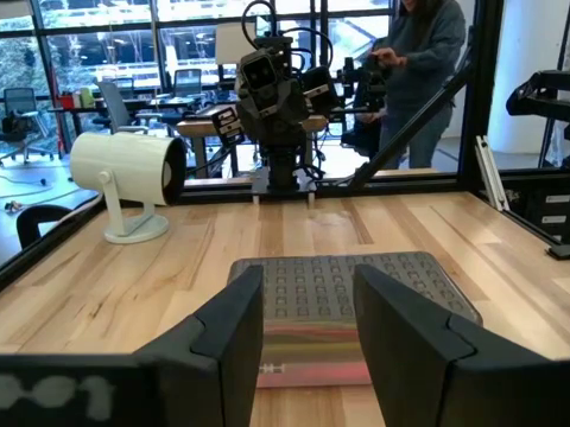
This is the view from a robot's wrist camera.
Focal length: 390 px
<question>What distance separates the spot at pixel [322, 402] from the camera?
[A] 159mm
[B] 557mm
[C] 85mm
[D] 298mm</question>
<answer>[D]</answer>
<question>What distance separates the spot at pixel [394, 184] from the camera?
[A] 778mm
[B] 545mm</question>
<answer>[A]</answer>
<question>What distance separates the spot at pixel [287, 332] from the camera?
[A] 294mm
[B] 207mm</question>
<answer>[A]</answer>
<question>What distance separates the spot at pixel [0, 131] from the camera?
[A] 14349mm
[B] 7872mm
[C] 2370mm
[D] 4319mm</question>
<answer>[D]</answer>
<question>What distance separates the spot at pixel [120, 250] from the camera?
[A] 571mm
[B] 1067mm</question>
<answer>[A]</answer>
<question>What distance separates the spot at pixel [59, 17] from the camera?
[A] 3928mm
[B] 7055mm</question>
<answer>[A]</answer>
